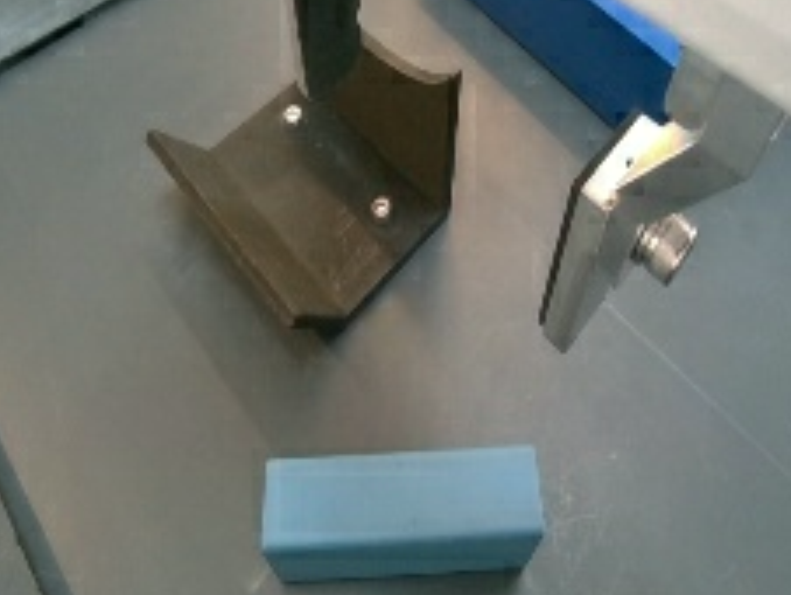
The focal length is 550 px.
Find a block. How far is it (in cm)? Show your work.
Pixel: (474, 509)
Opposite edges: (262, 521), (542, 506)
Apparent size = √((542 − 262)² + (521 − 506)²) = 280 px
True size ≈ 9.9 cm
Depth = focal length × true size / apparent size = 550 × 9.9 / 280 = 19.4 cm
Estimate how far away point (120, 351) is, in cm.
26.6
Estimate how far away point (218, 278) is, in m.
0.284
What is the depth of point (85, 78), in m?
0.349
